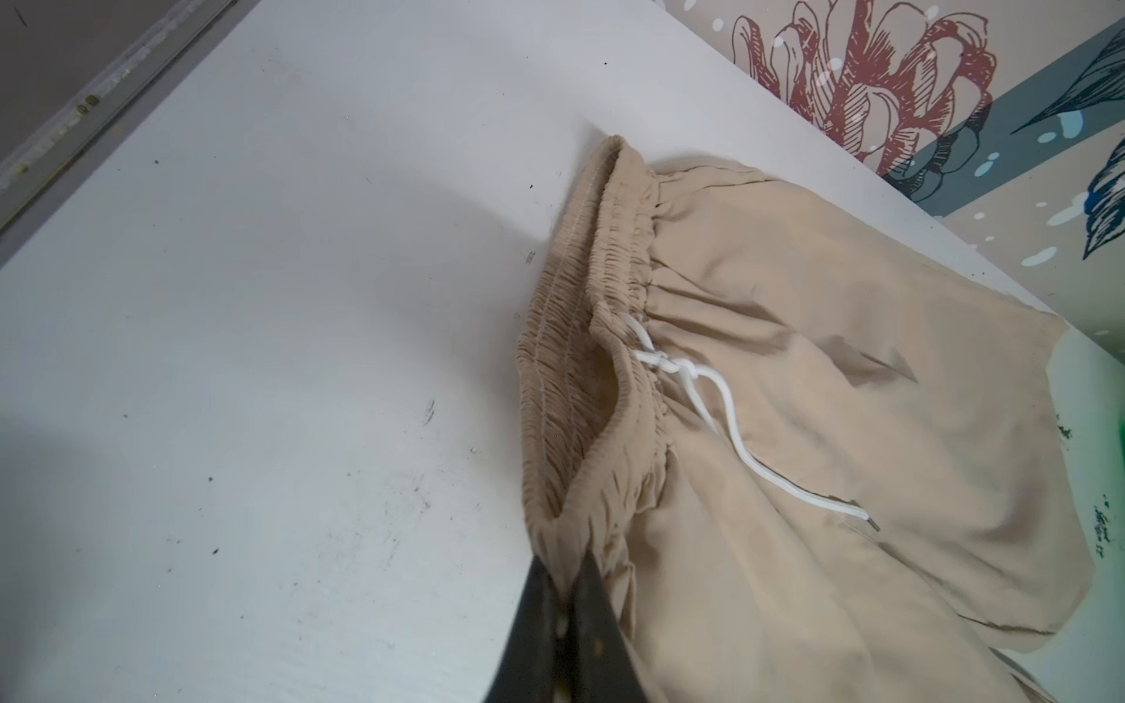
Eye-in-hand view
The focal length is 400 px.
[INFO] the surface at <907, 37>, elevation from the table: 7.7 cm
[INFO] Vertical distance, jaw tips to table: 12.8 cm
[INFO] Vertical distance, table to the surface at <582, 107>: 0.0 cm
